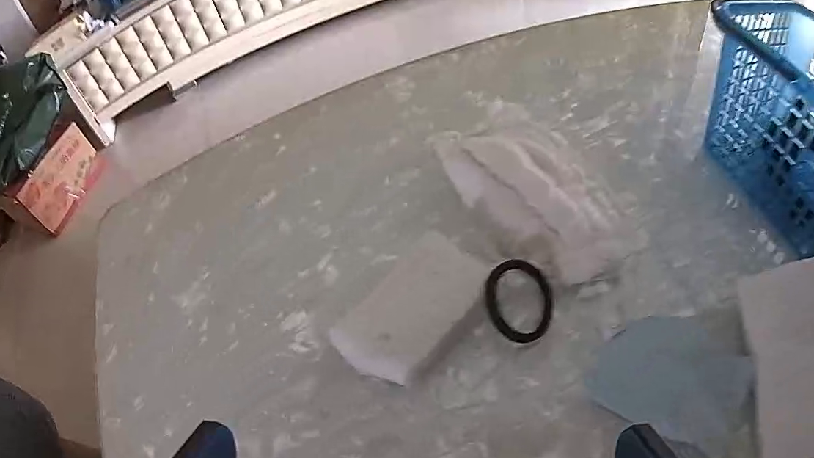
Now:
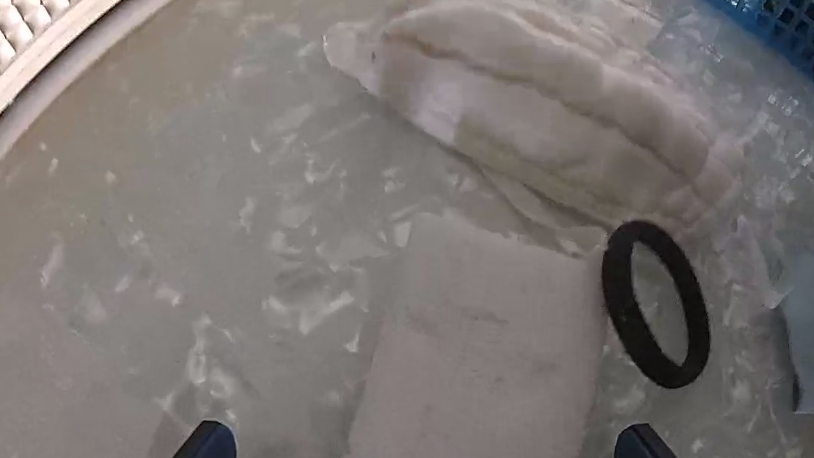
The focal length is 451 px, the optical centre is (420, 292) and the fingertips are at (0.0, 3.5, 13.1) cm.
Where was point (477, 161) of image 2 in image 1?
[478, 220]
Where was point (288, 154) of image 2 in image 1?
[400, 190]
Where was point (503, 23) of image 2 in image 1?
[511, 155]
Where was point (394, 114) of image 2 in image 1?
[453, 187]
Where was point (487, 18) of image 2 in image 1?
[504, 151]
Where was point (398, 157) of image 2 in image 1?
[444, 207]
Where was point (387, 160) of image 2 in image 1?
[439, 207]
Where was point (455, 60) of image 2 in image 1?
[484, 168]
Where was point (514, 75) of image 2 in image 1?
[507, 183]
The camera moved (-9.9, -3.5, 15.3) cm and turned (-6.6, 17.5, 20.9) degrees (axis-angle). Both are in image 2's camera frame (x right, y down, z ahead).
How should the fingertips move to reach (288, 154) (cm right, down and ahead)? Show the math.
Same point in image 1: (400, 190)
Lens distortion: too large to triangulate
Estimated depth ≈ 14.3 cm
Right of the camera ≈ -4.5 cm
Down from the camera ≈ -4.7 cm
From the fingertips = (right, down, depth) - fingertips = (-4.5, -4.7, 14.3) - (0.0, 3.5, 13.1) = (-4.5, -8.2, 1.2) cm
Between the fingers? no
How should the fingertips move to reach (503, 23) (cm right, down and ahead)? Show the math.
Same point in image 1: (511, 155)
Lens distortion: noticeable, but triangulation still works here
With the camera's turn undone = (511, 155) rotated by (6.6, -17.5, -20.9) degrees = (308, 97)
Shift in x = 308 - 503 = -195 px
Pixels from centre = 308 - 420 = -112 px
Depth = (focal length * move right - pixels from centre * move ahead) / shift = (451 * (-9.9) - (-112) * 15.3) / (-195) = (-4464.9 - (-1713.6)) / (-195) = -2751.3 / (-195) = 14.1 cm
Right of the camera ≈ 3.0 cm
Down from the camera ≈ -9.8 cm
From the fingertips = (right, down, depth) - fingertips = (3.0, -9.8, 14.1) - (0.0, 3.5, 13.1) = (3.0, -13.3, 1.0) cm
Between the fingers? no
